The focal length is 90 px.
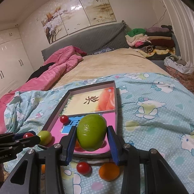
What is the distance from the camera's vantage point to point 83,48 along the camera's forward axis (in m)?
1.829

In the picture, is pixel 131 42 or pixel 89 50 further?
pixel 89 50

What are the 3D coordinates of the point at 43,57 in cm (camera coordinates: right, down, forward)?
(-139.7, -108.7, 201.0)

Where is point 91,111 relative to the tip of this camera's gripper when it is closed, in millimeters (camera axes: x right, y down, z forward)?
(-12, -2, 158)

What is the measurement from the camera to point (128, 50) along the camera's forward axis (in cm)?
123.6

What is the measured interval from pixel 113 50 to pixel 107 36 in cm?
43.3

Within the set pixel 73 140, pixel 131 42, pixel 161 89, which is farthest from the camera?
pixel 131 42

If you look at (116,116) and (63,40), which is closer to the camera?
(116,116)

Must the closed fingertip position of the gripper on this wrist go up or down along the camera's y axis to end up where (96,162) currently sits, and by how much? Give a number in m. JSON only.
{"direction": "down", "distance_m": 0.082}

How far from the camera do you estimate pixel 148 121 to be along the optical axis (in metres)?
0.188

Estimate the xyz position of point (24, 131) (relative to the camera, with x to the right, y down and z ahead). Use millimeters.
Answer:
(-326, 149, 293)

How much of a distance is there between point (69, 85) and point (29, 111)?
28.8cm

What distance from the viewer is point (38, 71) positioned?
133.8 centimetres

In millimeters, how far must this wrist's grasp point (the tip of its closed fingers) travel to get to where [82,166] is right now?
94

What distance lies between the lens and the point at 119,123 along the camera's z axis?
0.222m

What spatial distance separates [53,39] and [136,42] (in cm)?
201.4

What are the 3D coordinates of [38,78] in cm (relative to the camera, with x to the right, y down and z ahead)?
(-52.5, -17.7, 69.4)

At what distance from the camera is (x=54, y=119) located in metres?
0.305

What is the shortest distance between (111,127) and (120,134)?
10.7cm

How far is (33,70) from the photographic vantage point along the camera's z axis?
2.365 meters

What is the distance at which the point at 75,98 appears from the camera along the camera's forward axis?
0.388 m

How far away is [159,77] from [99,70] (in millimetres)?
442

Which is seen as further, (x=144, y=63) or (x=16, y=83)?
(x=16, y=83)

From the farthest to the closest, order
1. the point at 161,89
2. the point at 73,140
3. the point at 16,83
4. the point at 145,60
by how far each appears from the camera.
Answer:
the point at 16,83 > the point at 145,60 > the point at 161,89 > the point at 73,140

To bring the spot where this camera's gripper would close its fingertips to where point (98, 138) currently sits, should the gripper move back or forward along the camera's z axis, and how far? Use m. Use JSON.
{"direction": "back", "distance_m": 0.029}

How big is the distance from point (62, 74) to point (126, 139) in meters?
0.931

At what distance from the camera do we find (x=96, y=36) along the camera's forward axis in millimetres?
1672
